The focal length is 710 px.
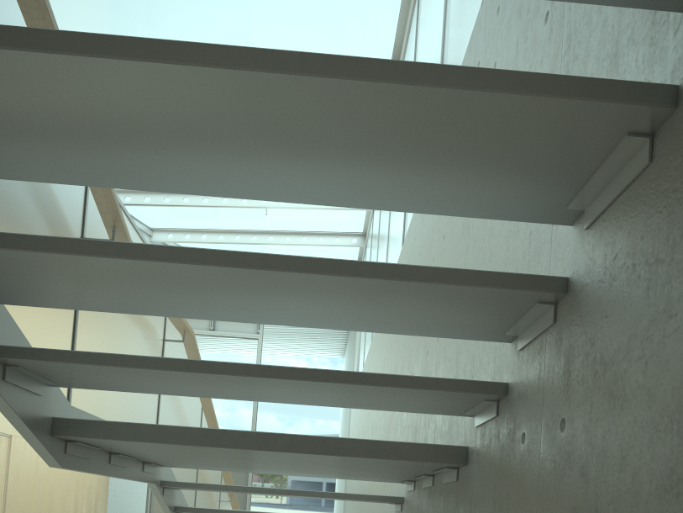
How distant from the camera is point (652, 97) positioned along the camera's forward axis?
1.29 metres

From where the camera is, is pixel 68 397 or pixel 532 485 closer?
pixel 532 485

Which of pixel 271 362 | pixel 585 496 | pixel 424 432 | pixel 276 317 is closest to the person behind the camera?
pixel 585 496

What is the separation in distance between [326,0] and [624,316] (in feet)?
22.7

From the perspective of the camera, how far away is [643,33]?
1500 millimetres

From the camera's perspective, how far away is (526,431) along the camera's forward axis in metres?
1.84

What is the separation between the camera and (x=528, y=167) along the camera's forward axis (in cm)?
150

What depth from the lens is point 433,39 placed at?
18.1 feet

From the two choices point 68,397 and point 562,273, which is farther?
point 68,397

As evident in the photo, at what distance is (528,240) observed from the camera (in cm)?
210

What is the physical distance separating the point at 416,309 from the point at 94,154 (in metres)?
0.82

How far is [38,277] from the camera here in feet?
6.08

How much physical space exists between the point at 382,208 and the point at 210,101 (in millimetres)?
501

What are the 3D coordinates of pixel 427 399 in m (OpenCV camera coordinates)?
(0.27, 0.44, 2.25)

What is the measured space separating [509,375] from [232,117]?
1.13 m

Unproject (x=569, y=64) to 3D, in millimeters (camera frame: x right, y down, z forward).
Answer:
(556, -444, 1965)

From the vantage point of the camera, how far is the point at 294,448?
252cm

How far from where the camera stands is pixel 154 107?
140cm

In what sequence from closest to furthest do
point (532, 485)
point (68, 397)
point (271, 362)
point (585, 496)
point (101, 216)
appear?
1. point (585, 496)
2. point (532, 485)
3. point (68, 397)
4. point (101, 216)
5. point (271, 362)

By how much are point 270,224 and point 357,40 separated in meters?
5.31

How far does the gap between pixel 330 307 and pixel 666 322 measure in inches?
36.8

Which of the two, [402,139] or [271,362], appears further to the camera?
[271,362]

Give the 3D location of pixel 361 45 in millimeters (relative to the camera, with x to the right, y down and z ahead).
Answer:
(211, -2077, 8441)
